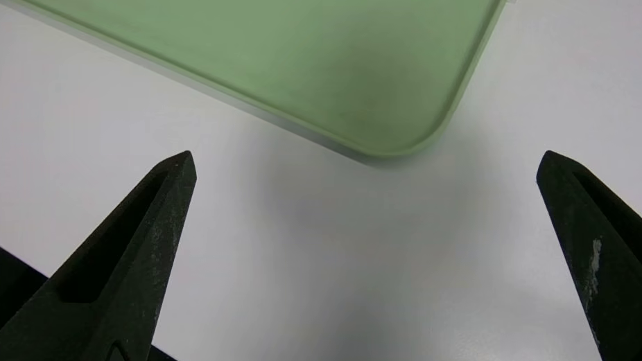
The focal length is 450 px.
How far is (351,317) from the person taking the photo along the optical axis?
0.229 meters

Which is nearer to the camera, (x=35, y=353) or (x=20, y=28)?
(x=35, y=353)

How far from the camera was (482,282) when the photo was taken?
219 mm

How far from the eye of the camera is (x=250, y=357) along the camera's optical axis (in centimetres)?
23.6

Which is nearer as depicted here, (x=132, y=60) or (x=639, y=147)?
(x=639, y=147)

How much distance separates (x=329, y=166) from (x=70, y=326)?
18.6cm

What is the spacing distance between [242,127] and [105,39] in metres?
0.111

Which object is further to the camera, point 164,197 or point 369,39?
point 369,39

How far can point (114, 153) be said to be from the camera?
276mm

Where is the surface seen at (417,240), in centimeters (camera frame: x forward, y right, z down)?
(22.9, 4.9, 3.1)

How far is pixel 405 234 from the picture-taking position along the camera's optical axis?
0.231 m

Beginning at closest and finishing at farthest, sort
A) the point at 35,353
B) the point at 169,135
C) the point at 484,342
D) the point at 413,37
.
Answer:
the point at 35,353
the point at 484,342
the point at 413,37
the point at 169,135

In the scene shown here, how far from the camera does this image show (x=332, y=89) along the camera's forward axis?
25.2 cm

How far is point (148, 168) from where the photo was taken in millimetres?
269

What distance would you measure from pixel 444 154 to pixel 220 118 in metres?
0.130

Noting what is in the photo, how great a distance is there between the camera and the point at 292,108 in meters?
0.255

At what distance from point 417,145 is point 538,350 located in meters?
0.114

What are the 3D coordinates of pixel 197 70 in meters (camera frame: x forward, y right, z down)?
(0.272, -0.074, -0.066)

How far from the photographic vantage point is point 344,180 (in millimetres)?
243

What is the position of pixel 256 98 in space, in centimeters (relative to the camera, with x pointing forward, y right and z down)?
(26.1, -3.7, -4.7)

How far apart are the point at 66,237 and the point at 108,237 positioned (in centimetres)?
22.0

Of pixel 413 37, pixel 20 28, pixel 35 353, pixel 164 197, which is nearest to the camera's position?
pixel 35 353

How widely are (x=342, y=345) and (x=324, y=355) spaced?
0.011 meters
